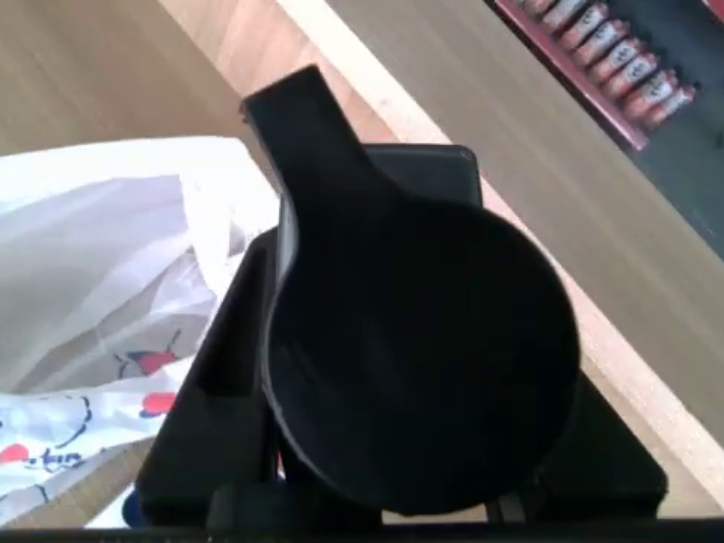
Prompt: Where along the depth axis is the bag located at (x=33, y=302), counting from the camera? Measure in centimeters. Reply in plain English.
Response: About 35 centimeters from the camera.

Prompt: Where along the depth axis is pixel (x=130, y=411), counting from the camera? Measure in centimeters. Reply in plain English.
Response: About 28 centimeters from the camera.

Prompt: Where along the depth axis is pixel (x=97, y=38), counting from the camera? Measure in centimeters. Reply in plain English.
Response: About 51 centimeters from the camera.

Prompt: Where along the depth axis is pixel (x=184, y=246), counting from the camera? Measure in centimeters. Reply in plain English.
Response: About 43 centimeters from the camera.

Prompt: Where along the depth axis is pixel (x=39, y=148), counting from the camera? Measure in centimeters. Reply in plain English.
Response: About 42 centimeters from the camera.

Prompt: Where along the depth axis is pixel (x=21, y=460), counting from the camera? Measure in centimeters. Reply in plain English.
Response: About 26 centimeters from the camera.

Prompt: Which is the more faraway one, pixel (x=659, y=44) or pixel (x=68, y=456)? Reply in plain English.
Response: Pixel (x=659, y=44) is farther.

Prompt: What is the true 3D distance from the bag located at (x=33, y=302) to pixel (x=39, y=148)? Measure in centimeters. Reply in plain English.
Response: About 16 centimeters apart.

